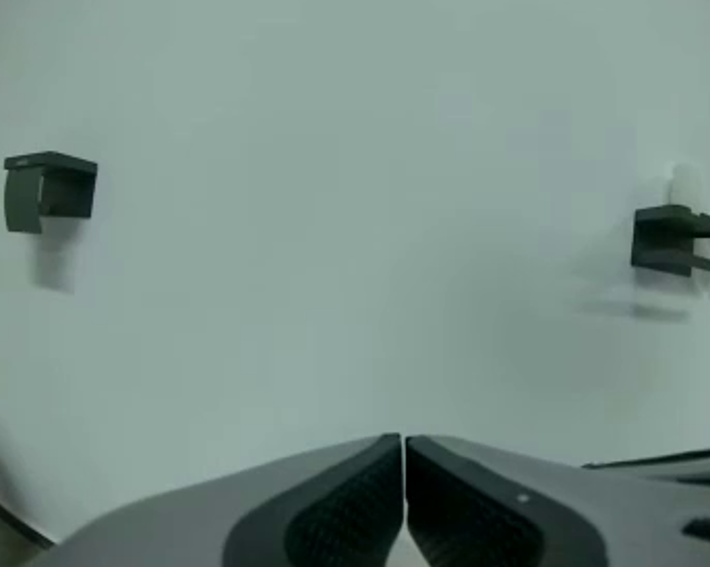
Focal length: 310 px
> depth from camera for point (419,402)
Use cm. No need to be exact.
I'd estimate 45 cm.
> Checking: how far is point (613,313) from my camera right now (cm)? No need to be exact.
The camera is 42 cm from point (613,313).
> distance camera point (363,361)
Use cm. No need to be exact.
Estimated at 46 cm.
> Roughly how far is point (588,195) from point (636,98) in the actual scene (cm)? No need to be exact.
It's about 25 cm.
